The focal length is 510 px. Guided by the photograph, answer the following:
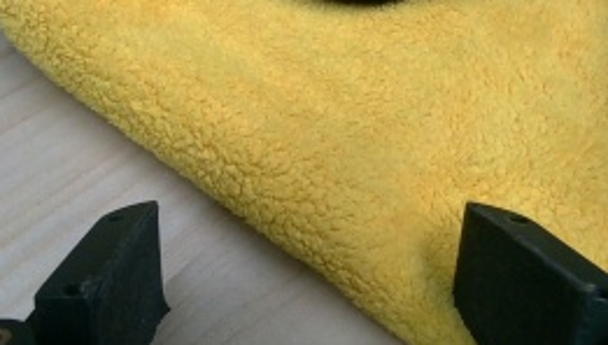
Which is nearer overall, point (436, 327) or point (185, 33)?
point (436, 327)

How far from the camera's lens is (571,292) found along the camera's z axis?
0.211 feet

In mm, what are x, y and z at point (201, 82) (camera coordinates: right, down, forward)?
(-25, -21, 122)

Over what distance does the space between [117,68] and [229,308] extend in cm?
6.3

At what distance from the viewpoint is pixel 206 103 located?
0.12 metres

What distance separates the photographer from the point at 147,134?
0.12 meters

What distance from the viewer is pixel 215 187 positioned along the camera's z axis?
0.11m

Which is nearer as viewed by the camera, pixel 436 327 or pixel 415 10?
pixel 436 327

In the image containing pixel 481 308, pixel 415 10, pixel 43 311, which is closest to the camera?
pixel 43 311

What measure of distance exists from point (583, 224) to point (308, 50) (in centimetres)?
7.8

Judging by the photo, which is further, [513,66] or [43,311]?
[513,66]

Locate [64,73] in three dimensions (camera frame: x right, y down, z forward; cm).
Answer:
(-5.9, -2.4, 12.2)

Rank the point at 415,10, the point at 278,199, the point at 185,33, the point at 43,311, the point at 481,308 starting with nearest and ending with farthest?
the point at 43,311
the point at 481,308
the point at 278,199
the point at 185,33
the point at 415,10

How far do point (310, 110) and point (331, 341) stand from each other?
54mm

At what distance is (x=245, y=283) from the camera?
0.11 metres

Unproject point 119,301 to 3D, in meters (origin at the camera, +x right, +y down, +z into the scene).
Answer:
(-0.026, 0.018, 0.068)

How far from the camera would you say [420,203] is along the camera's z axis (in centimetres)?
10.7

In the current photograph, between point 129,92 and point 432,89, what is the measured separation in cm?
7.7

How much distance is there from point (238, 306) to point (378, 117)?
0.189ft

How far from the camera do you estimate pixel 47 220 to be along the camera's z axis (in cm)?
11.3

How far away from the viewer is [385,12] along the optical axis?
153 mm

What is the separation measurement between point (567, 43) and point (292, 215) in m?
0.10

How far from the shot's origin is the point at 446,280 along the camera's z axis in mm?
98
